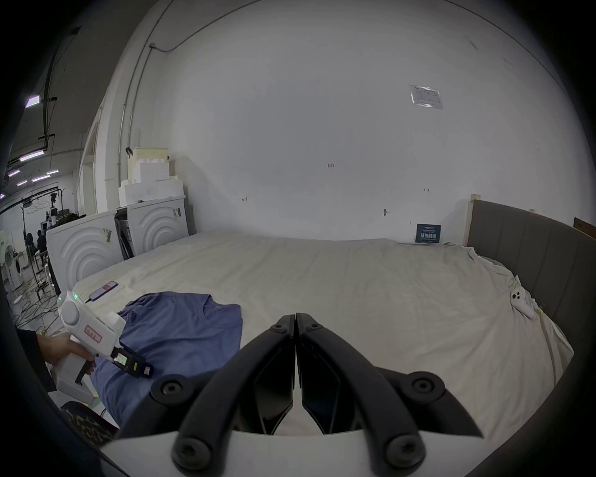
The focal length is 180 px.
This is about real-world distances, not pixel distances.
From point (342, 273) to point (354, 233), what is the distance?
1.684ft

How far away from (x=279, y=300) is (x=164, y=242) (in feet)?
3.972

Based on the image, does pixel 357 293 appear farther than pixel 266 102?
No

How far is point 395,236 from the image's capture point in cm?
100.8

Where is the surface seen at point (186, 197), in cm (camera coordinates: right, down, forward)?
(-108.6, -40.7, 146.6)

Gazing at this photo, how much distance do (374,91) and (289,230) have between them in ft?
3.635

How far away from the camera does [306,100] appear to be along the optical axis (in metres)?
0.922

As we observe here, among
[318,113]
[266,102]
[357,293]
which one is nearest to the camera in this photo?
[357,293]

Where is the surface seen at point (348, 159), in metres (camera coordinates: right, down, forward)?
(0.305, -0.479, 0.974)

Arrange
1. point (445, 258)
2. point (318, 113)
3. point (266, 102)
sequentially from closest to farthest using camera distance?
point (445, 258), point (318, 113), point (266, 102)

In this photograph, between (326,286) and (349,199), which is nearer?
(326,286)

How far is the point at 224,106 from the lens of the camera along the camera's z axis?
1.086 m

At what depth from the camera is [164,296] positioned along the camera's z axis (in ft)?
1.551

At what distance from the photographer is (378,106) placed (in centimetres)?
81.2

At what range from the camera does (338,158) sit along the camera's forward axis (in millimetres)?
988

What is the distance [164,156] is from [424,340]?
205.5 centimetres

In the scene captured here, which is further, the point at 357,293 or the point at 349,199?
the point at 349,199

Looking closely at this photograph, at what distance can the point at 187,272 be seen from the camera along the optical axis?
64.6 centimetres

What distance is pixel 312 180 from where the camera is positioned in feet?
3.536

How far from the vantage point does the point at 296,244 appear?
1.005 m

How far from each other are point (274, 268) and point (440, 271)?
0.682m

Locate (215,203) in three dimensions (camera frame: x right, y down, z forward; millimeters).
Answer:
(-700, -298, 1368)

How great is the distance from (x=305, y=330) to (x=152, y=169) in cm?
159.5
